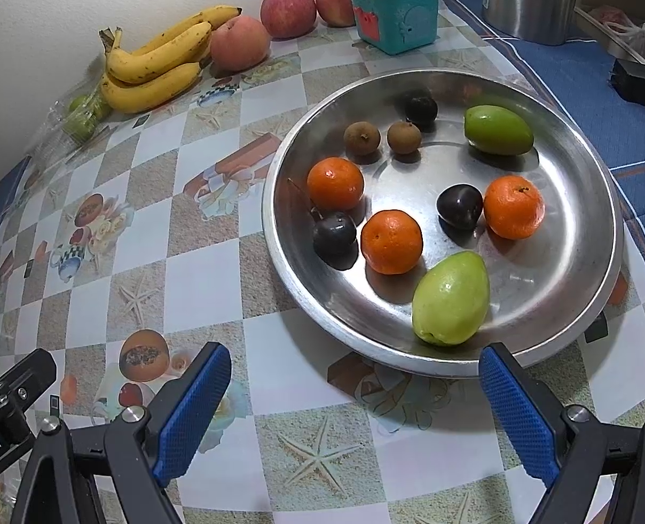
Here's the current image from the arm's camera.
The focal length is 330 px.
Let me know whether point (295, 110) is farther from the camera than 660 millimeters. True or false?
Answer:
False.
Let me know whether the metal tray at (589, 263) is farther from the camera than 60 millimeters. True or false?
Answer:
True.
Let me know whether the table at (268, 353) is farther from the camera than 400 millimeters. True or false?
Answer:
False.
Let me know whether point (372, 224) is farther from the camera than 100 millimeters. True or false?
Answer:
True.
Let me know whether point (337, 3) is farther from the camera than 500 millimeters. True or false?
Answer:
False.
